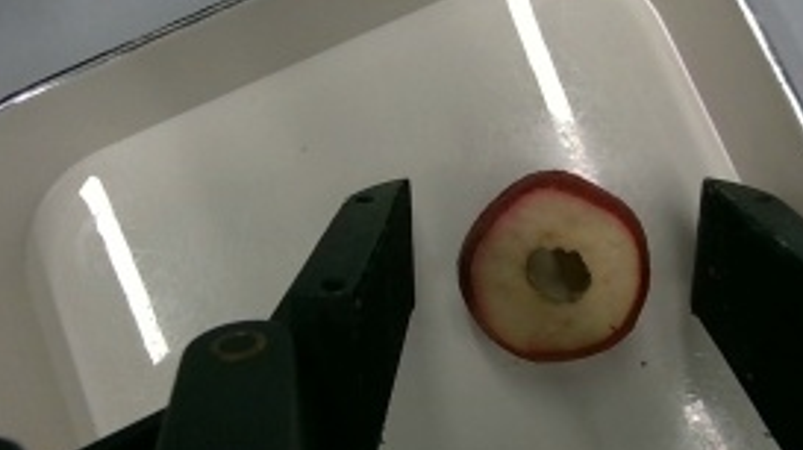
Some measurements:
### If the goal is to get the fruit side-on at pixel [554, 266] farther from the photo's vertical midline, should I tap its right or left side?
left

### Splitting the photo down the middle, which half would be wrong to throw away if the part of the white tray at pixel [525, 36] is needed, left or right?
right

